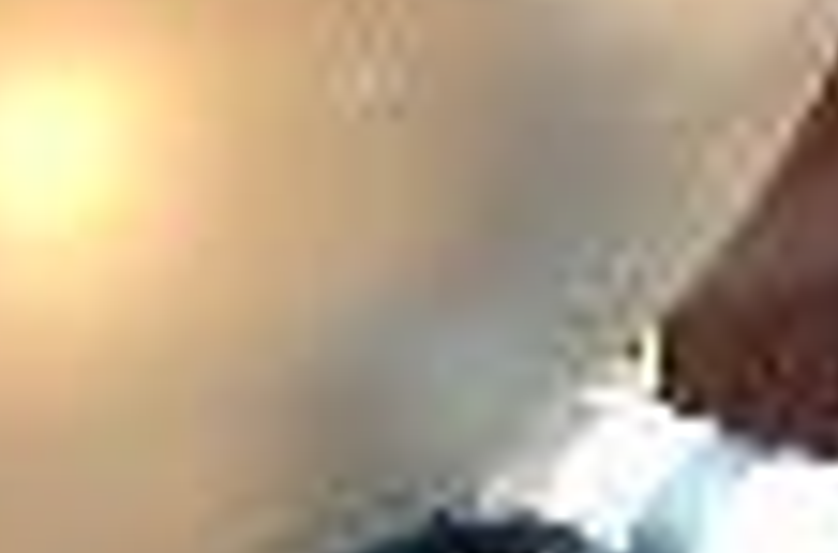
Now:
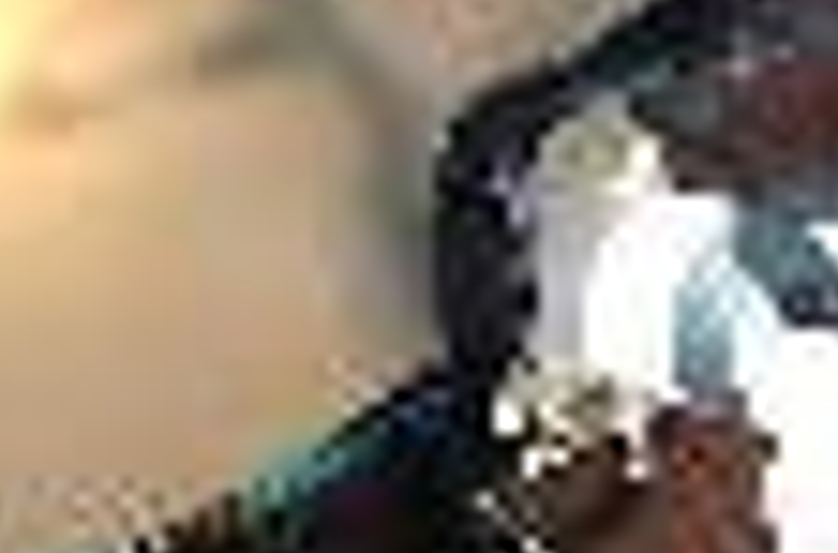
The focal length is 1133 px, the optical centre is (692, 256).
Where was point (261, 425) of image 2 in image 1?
[243, 552]
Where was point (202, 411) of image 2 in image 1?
[188, 528]
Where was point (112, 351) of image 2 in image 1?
[92, 474]
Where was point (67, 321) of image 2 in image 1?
[55, 439]
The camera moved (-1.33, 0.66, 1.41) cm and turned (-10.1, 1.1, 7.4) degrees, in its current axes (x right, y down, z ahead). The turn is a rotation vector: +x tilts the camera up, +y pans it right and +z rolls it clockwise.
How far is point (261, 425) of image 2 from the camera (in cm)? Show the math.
In image 1: (243, 552)
Lens distortion: too large to triangulate
Depth by eye ~ 40.0 cm
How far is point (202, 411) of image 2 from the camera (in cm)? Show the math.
In image 1: (188, 528)
Lens distortion: too large to triangulate
Depth by eye ~ 38.2 cm
